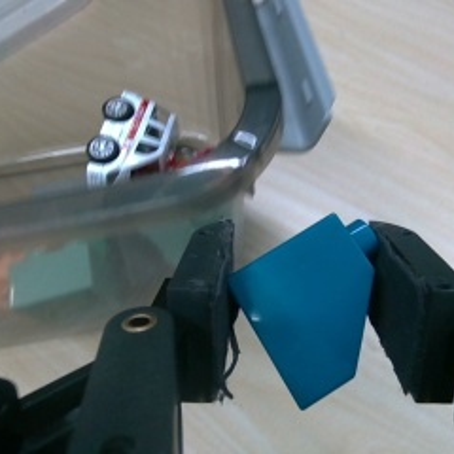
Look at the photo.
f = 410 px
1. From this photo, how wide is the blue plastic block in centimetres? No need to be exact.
roughly 3 centimetres
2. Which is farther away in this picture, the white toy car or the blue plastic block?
the white toy car
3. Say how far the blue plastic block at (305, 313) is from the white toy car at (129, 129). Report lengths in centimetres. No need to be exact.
roughly 17 centimetres
